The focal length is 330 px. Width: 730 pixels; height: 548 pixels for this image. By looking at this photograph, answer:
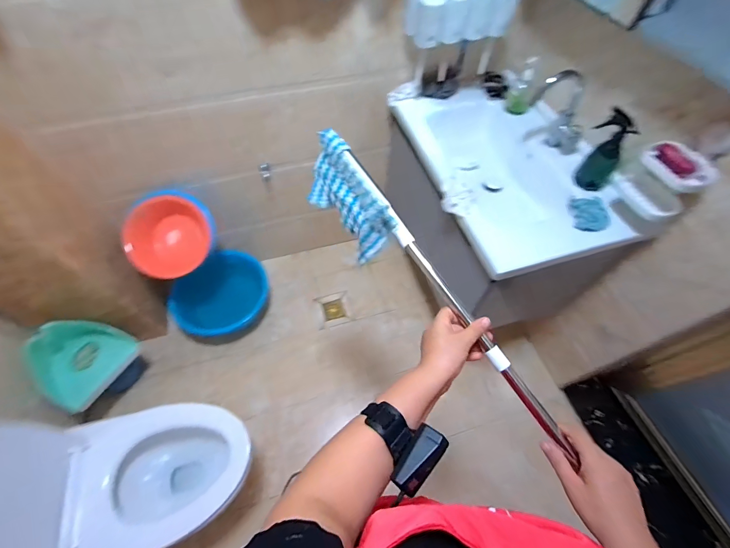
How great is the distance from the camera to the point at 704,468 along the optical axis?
92.6cm

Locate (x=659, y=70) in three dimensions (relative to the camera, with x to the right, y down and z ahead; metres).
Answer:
(0.646, -0.447, 0.718)

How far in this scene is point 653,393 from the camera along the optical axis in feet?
3.316

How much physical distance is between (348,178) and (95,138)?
2.937ft

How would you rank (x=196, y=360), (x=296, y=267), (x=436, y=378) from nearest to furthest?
(x=436, y=378), (x=196, y=360), (x=296, y=267)

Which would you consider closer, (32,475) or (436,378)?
(436,378)

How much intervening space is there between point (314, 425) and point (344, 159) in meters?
1.041

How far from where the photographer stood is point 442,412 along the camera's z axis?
3.842 ft

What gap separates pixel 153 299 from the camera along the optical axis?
1.261 metres

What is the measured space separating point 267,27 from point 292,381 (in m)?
1.175

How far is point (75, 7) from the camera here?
74.7 centimetres

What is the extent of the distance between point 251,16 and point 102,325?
1069 mm

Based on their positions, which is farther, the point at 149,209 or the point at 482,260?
the point at 149,209

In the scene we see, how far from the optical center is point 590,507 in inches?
14.67

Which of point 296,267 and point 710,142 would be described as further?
point 296,267

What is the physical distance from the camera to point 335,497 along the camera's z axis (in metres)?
0.326

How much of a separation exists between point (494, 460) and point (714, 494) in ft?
1.877

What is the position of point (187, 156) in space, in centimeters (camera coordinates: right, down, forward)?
(-62.4, -41.4, 115.1)

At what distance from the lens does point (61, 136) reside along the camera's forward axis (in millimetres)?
888

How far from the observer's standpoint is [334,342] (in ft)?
4.681

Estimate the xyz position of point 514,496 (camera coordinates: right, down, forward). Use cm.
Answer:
(46.3, 68.9, 101.3)

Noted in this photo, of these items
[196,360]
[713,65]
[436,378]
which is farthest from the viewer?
[196,360]

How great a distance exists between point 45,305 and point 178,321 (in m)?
0.385
